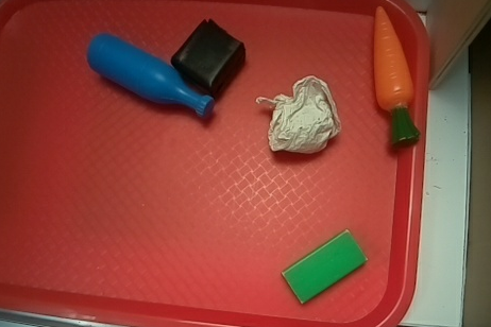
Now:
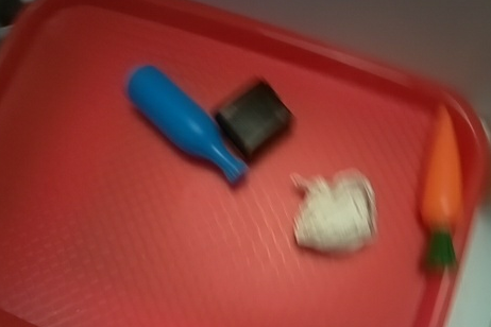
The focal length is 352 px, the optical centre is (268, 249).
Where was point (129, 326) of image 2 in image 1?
[147, 267]
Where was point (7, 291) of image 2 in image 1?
[31, 268]
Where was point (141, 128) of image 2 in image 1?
[110, 94]
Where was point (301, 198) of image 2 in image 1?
[268, 116]
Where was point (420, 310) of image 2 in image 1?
[399, 187]
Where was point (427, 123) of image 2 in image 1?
[367, 24]
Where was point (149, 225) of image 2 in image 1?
[140, 176]
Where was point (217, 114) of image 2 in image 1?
[173, 60]
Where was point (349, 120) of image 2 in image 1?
[293, 38]
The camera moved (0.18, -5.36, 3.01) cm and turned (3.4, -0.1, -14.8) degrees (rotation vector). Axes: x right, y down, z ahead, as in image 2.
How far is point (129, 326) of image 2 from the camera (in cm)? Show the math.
In image 1: (147, 267)
Lens distortion: small
Corrected for the turn = (147, 267) rotated by (-3.4, 0.1, 14.8) degrees = (144, 256)
Parallax in y = 256 - 326 = -70 px
Pixels from centre = 256 - 249 = 7 px
Depth = (focal length × move down - pixels from centre × move ahead) / parallax = (352 × (-5.36) - 7 × 3.01) / (-70) = (-1886.72 - 21.07) / (-70) = -1907.79 / (-70) = 27.3 cm
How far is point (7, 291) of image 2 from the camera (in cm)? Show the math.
In image 1: (31, 268)
Lens distortion: too large to triangulate
Estimated depth ≈ 27.1 cm
